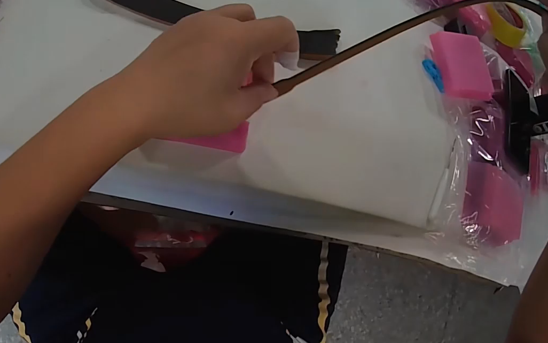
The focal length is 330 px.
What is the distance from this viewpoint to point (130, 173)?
1.059 ft

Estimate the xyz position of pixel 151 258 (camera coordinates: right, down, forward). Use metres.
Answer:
(-0.219, 0.155, 0.543)

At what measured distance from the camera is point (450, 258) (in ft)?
1.400

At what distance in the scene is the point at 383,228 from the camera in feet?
1.359

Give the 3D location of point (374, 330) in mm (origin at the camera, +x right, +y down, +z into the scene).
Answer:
(421, 586, 1132)

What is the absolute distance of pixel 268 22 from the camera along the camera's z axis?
0.210m

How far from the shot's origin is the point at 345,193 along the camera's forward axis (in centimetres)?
37.0

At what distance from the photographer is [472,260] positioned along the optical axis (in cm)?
41.0

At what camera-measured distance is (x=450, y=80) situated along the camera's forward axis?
43.1 centimetres

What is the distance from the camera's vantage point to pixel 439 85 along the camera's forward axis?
442 mm

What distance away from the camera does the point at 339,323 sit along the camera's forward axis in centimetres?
109.7
